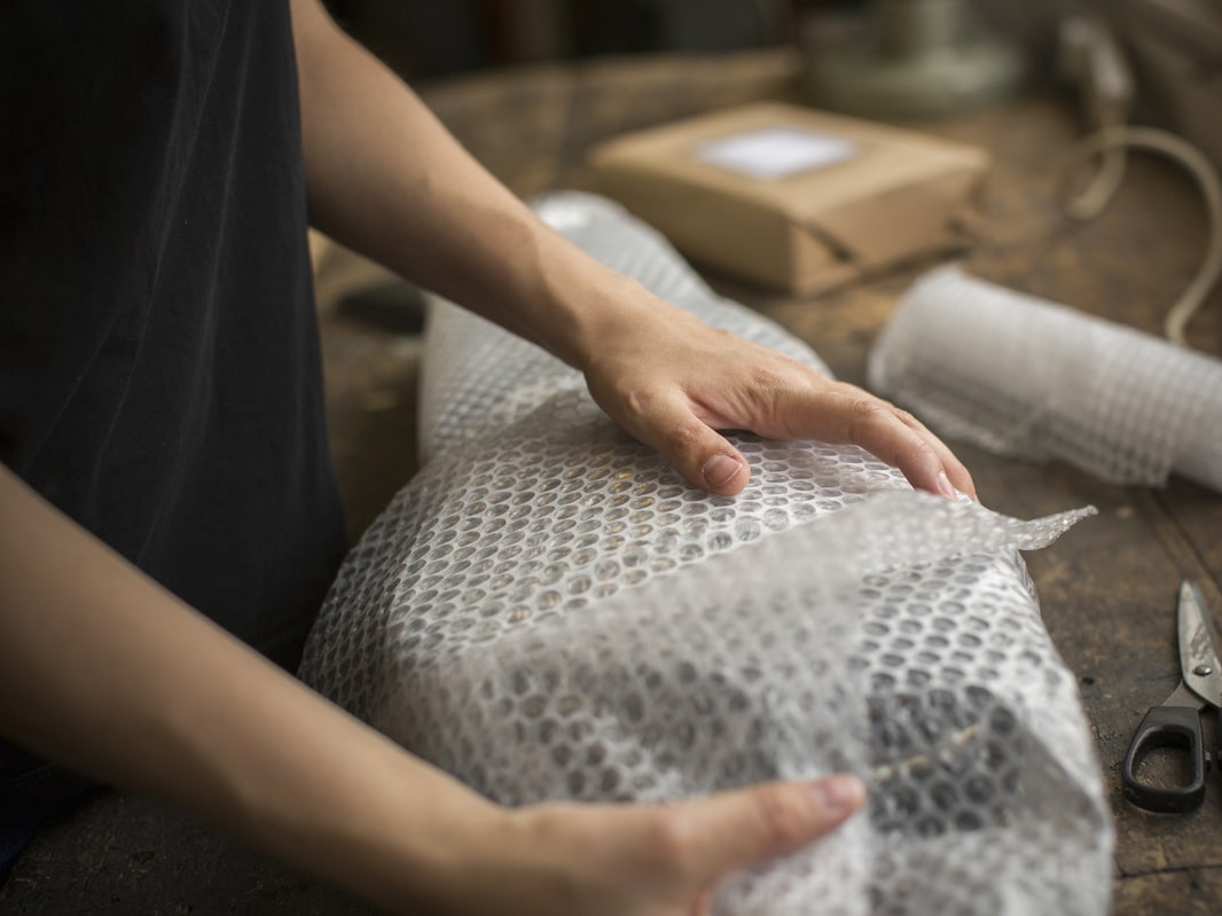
Q1. How far would I have to move to get from the bubble wrap at column 1080, row 390 to the cardboard box at column 792, row 192 in a straight line? A rough figure will do.
A1. ~0.4 m

Q2. What's the biggest dimension of the cardboard box at column 792, row 192? A rough figure will do.
A2. ~0.3 m

Q3. which one closer to camera, the cardboard box at column 792, row 192 or the bubble wrap at column 1080, row 390?
A3. the bubble wrap

